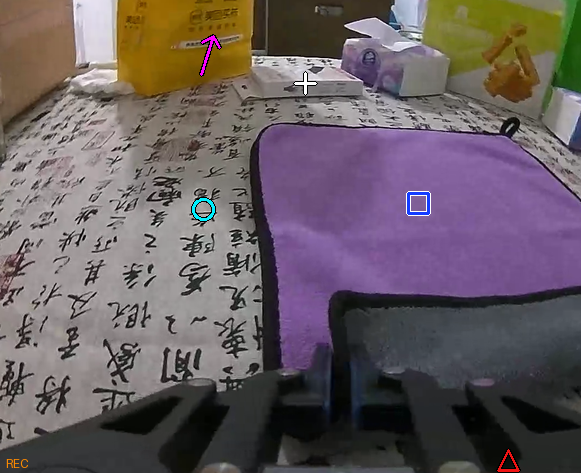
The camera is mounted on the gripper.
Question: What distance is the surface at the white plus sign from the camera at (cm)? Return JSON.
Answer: {"estimate_cm": 48.5}

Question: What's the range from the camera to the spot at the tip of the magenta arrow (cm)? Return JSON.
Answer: {"estimate_cm": 49.7}

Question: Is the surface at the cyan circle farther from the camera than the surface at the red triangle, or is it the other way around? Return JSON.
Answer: {"estimate": "surface at the cyan circle"}

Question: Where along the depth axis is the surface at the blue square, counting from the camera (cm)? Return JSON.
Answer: {"estimate_cm": 28.4}

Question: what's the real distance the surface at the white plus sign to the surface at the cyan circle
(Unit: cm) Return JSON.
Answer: {"estimate_cm": 27.8}

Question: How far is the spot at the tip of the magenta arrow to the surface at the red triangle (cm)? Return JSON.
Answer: {"estimate_cm": 55.6}

